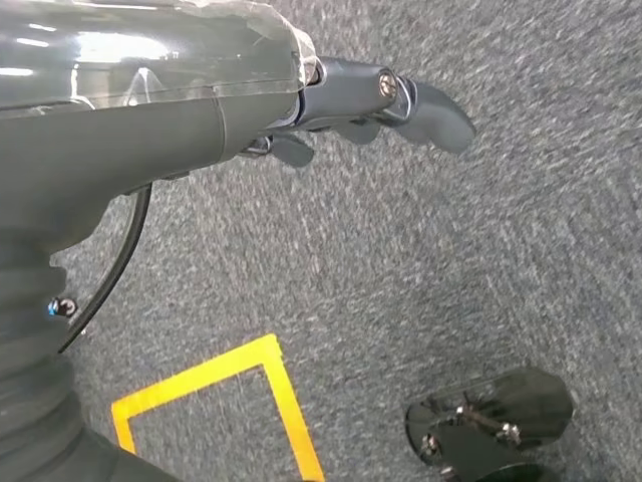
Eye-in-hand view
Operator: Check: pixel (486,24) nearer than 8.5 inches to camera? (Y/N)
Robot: N
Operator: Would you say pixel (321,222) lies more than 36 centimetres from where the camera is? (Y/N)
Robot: Y
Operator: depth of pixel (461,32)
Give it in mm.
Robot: about 421 millimetres
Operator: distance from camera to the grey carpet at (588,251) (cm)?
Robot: about 35.9 centimetres
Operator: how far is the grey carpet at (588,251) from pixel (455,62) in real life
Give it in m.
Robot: about 0.223 metres
